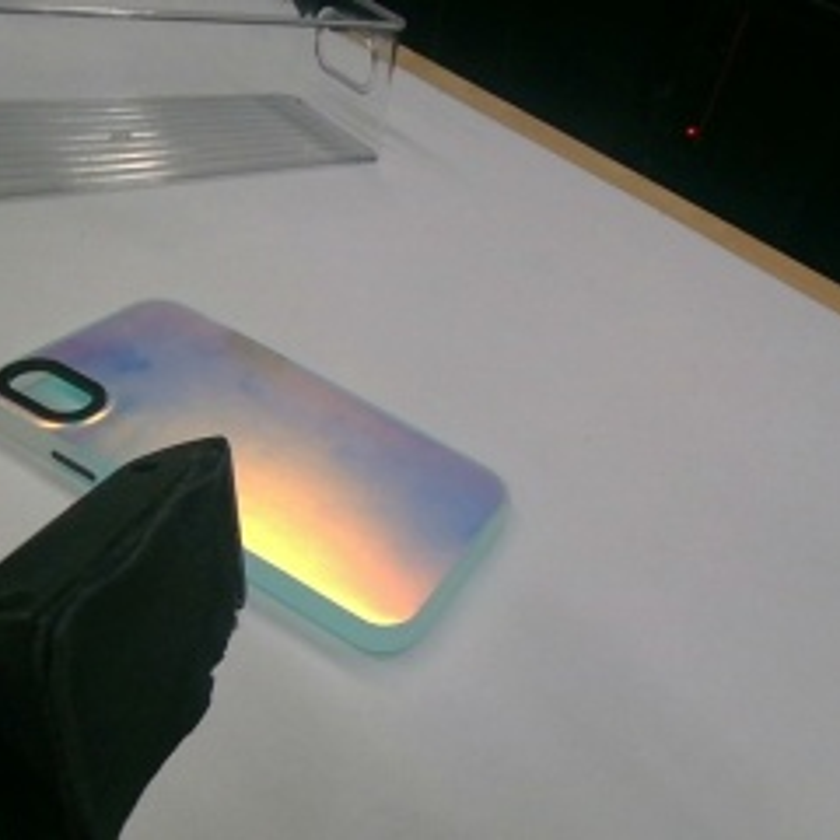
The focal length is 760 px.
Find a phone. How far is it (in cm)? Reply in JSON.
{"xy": [260, 456], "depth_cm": 21.7}
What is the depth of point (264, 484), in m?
0.21
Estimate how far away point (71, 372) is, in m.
0.22
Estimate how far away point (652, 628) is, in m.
0.22
